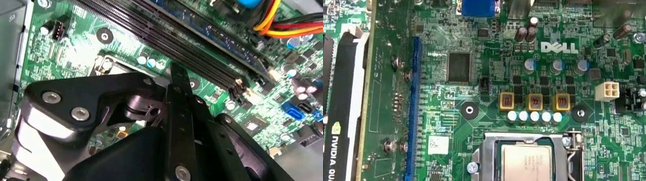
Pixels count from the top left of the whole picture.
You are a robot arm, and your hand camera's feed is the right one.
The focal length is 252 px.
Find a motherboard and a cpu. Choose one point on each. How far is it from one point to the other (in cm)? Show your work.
Motherboard: pixel (465, 39), depth: about 17.6 cm
Cpu: pixel (526, 169), depth: about 15.9 cm
Difference in the image plane: about 9.7 cm
Depth difference = 17.6 - 15.9 = 1.7 cm
Total distance = sqrt(difference in the image plane^2 + depth difference^2) = sqrt(9.7^2 + 1.7^2) = 9.8 cm
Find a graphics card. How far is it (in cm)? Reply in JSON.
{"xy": [344, 152], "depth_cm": 9.4}
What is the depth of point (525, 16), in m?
0.18
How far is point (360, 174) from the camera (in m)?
0.09
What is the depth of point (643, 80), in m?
0.17
